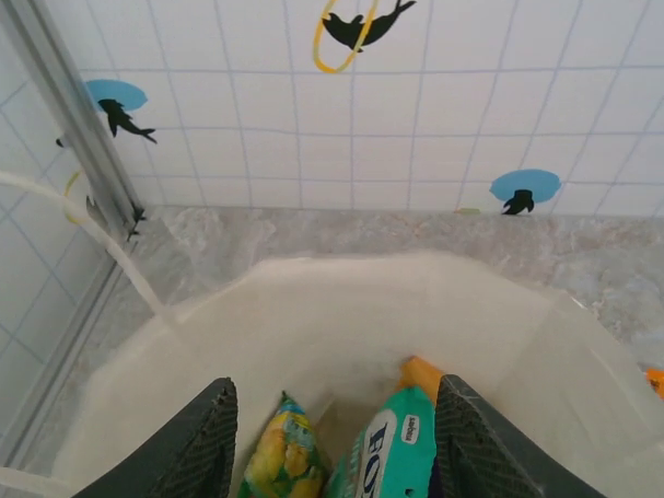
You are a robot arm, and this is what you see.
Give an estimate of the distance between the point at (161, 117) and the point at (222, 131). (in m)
~0.077 m

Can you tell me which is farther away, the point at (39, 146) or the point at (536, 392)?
the point at (39, 146)

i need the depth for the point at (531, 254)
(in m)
~0.532 m

